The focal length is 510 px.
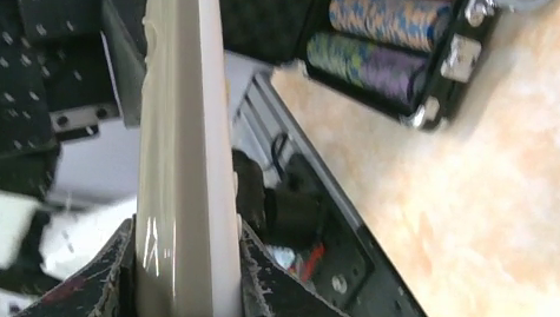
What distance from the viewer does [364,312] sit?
0.47m

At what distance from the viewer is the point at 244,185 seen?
0.47m

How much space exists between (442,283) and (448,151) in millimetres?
101

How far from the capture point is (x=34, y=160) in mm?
339

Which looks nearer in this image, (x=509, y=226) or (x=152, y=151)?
(x=152, y=151)

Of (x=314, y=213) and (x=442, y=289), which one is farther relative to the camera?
(x=314, y=213)

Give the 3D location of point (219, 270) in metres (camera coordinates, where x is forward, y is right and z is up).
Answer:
(0.101, -0.012, -0.022)

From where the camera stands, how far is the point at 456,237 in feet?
1.31

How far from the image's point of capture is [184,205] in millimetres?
106

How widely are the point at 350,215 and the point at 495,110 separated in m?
0.17

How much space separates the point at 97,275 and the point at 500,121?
35.0 cm

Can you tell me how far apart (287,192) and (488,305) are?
21.5 cm

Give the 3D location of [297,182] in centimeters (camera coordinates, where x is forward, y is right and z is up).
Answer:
(59.8, 1.8, -2.7)

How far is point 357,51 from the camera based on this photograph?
0.47m

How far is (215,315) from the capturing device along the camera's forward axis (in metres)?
0.10

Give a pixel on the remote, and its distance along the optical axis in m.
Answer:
(184, 106), 0.120 m

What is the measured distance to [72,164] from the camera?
760 mm

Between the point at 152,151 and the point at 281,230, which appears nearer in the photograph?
the point at 152,151
